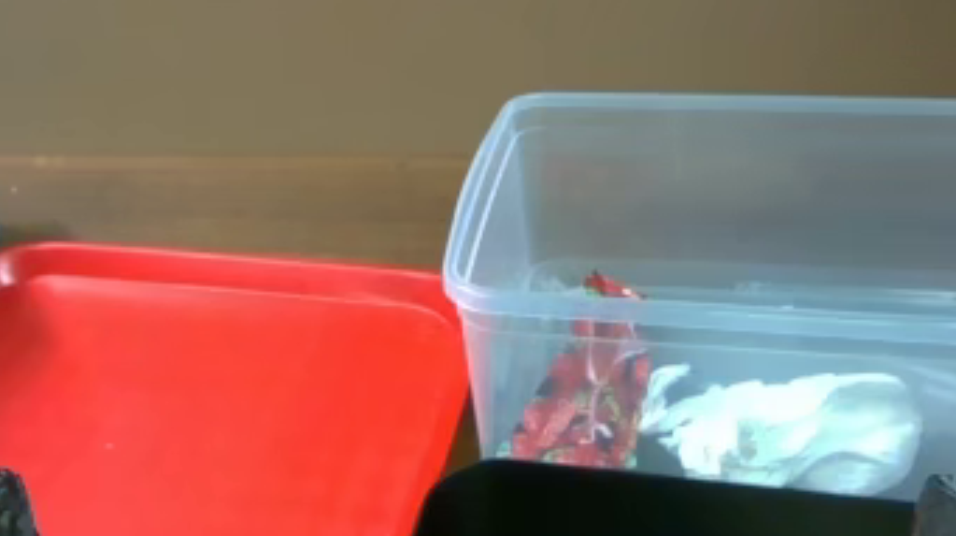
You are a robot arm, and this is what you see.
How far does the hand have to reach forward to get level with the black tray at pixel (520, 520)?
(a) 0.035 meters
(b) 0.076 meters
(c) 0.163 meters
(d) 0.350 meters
(c)
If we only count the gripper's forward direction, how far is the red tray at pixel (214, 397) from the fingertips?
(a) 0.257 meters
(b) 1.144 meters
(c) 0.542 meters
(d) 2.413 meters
(a)
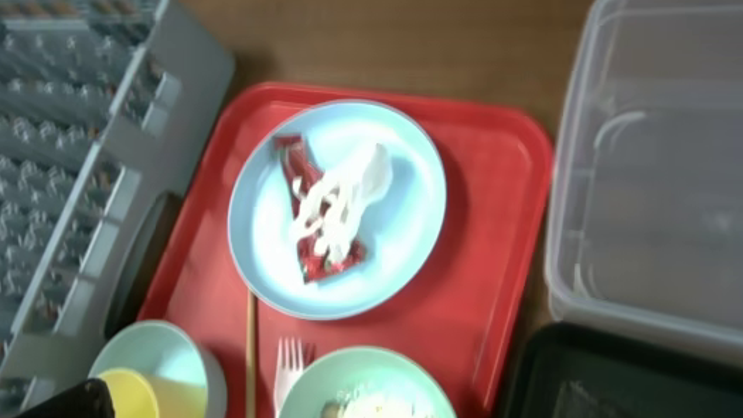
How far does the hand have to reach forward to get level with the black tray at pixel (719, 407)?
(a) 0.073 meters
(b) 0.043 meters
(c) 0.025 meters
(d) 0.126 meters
(d)
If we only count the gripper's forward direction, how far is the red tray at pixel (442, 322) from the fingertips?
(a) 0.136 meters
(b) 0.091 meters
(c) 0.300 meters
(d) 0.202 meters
(d)
